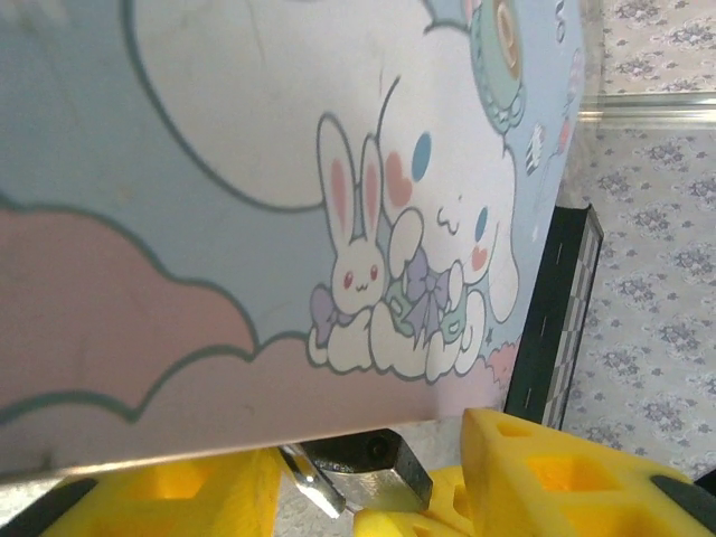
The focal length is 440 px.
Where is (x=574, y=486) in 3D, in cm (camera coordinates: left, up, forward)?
(-3.4, -3.5, 7.1)

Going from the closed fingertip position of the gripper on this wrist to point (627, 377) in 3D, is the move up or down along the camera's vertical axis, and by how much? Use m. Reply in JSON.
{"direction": "down", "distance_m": 0.126}

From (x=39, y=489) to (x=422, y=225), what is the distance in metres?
0.107

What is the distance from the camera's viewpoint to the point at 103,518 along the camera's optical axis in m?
0.057

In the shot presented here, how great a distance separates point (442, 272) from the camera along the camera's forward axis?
0.093m

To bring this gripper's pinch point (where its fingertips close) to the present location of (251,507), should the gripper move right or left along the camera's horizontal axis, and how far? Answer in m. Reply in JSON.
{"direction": "left", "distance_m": 0.020}

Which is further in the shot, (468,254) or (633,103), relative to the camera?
(633,103)

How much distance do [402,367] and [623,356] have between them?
697 millimetres

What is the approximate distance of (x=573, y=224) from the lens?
0.469m

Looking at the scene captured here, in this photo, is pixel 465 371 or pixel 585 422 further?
pixel 585 422

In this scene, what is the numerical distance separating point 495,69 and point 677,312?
708mm

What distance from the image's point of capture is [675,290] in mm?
650

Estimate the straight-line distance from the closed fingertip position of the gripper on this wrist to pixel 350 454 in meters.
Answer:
0.008

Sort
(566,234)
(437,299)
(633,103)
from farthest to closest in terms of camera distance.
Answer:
(633,103) → (566,234) → (437,299)

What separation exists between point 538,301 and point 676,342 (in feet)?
1.029

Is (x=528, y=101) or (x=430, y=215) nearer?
(x=430, y=215)

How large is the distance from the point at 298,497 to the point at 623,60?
760 millimetres

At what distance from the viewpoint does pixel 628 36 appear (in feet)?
2.020

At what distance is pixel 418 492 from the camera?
10.9 cm

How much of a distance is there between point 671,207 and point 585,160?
7.14 inches

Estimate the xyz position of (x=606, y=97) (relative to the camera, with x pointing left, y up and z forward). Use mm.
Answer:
(-416, 293, 743)

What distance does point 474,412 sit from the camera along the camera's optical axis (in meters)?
0.085

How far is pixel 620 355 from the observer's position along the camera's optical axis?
2.164 feet

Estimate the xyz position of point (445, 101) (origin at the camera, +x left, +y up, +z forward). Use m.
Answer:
(-0.015, 0.031, 0.081)

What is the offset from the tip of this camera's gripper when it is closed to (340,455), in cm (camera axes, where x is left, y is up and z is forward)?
(0.6, -0.6, 0.3)

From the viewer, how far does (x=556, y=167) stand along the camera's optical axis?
142mm

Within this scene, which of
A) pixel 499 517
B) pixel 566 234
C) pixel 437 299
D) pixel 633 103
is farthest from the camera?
pixel 633 103
